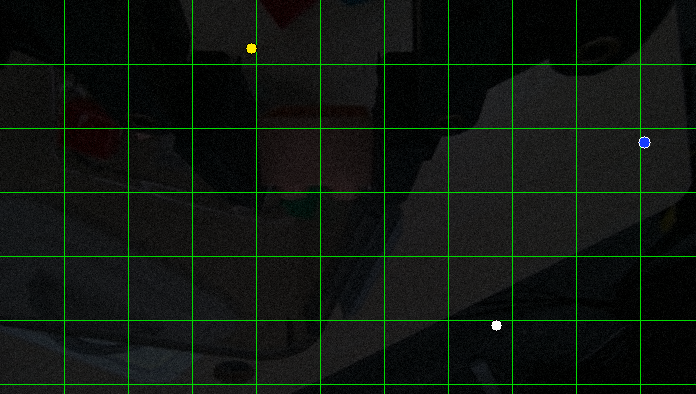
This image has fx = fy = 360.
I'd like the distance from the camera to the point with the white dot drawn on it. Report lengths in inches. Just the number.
57.4

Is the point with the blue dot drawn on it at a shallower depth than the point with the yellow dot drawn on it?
No

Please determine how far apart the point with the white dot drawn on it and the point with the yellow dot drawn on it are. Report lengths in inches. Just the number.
59.9

